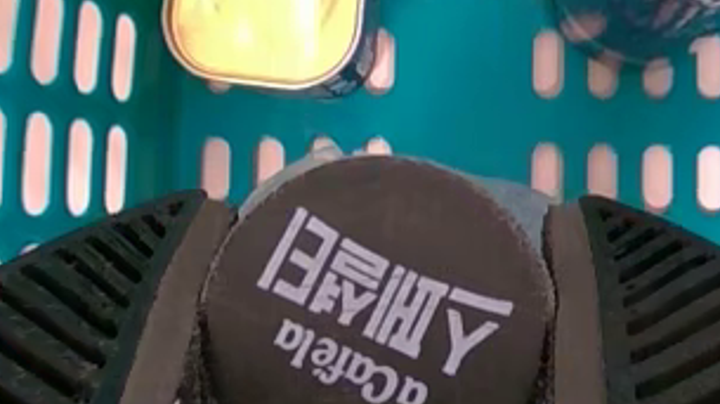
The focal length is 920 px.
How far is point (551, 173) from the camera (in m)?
0.305
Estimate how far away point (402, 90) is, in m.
0.309
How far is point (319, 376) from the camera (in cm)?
9.7
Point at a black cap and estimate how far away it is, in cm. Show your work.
Position in the image: (378, 298)
Edges: (206, 331), (546, 331)
Size in the image = 546 − 206 = 340 px
Actual size ≈ 3.7 cm
Depth = focal length × actual size ÷ size in the image = 920 × 3.7 ÷ 340 = 10.0 cm
